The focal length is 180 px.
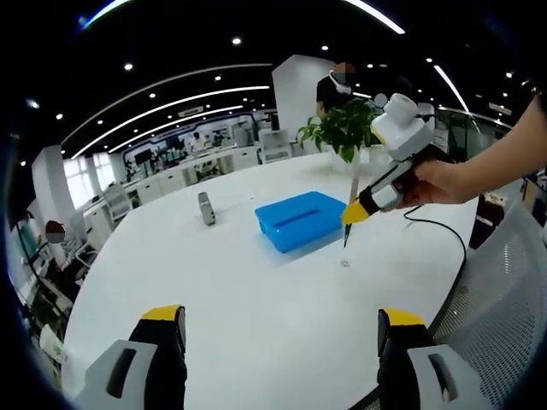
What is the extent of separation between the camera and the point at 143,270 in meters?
0.325

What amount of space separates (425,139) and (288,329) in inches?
11.36

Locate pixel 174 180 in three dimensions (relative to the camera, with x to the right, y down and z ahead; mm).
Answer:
(-1554, -589, 2181)

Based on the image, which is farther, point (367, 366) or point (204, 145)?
point (204, 145)

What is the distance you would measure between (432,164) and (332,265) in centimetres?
21.9

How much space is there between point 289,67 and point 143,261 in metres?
3.593

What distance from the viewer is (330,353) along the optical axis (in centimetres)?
16.1

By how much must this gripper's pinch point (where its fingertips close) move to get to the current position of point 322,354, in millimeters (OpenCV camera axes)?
(40, 91, 46)

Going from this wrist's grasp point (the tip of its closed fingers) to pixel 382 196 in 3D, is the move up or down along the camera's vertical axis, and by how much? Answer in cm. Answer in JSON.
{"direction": "up", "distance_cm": 9.0}

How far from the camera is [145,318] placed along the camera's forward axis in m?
0.066

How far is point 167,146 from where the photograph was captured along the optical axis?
4111mm

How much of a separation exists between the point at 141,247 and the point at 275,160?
2559 millimetres

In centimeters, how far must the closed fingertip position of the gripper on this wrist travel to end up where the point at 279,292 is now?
14.8

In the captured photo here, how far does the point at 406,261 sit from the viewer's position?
0.847 ft

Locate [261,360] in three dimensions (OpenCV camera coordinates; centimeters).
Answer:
(-2.7, 16.0, 16.2)

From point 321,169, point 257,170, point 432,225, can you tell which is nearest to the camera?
point 432,225

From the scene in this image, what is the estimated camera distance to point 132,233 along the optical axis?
1.693 feet

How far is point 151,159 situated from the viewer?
3.954 meters

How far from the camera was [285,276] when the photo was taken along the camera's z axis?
0.283 meters

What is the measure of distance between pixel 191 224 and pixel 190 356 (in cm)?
41.1

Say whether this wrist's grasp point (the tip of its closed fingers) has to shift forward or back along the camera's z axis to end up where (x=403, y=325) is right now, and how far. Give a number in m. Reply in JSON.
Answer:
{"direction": "back", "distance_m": 0.047}

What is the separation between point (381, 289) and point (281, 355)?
166 millimetres

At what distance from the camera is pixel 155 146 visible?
4053 millimetres

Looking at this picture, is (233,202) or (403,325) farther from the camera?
(233,202)

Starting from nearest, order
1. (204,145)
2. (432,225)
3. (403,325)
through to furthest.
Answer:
(403,325), (432,225), (204,145)

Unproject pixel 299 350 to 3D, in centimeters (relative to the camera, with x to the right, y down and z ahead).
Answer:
(1.8, 14.9, 17.0)

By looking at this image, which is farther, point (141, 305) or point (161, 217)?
point (161, 217)
